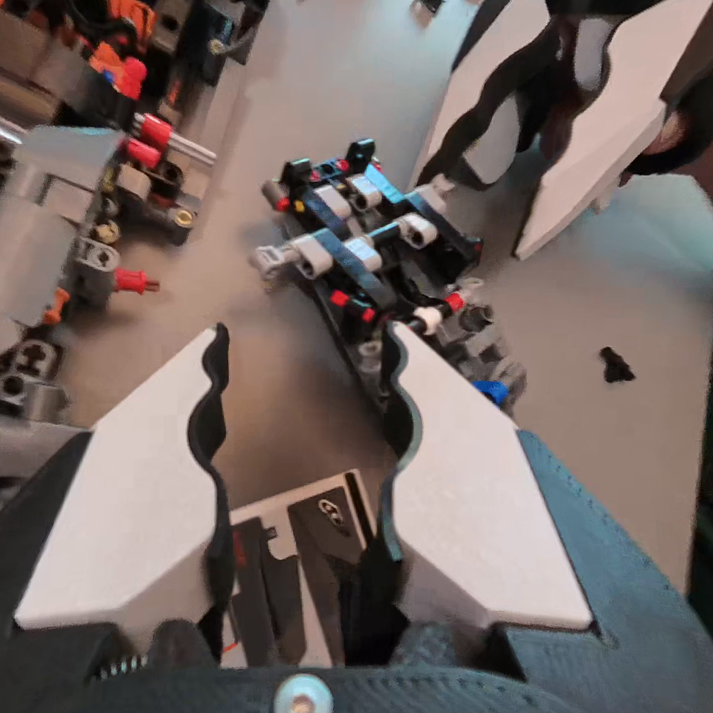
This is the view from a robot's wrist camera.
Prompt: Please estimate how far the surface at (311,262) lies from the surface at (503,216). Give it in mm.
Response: about 152 millimetres

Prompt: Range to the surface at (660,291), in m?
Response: about 0.334 metres

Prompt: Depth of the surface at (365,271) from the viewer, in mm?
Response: about 155 millimetres

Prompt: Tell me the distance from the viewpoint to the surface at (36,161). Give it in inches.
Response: about 3.6 inches

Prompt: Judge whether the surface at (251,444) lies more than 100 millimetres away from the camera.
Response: yep

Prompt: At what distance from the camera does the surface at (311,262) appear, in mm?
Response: about 153 millimetres

